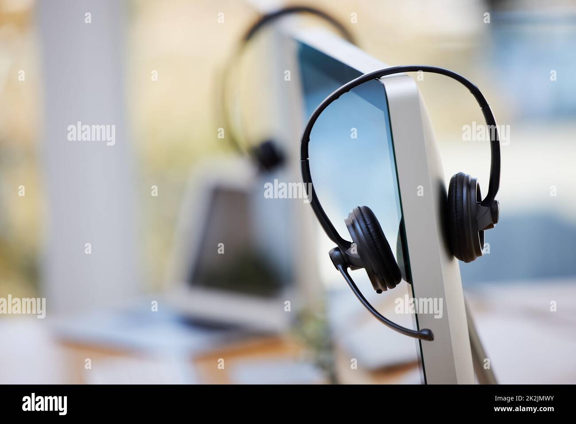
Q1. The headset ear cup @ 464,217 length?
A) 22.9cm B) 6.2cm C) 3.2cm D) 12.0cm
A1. B)

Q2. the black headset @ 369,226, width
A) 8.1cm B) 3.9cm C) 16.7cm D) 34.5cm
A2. C)

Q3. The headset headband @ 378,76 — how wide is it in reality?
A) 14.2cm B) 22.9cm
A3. A)

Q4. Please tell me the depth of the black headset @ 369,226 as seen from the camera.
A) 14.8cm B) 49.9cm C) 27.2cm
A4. B)

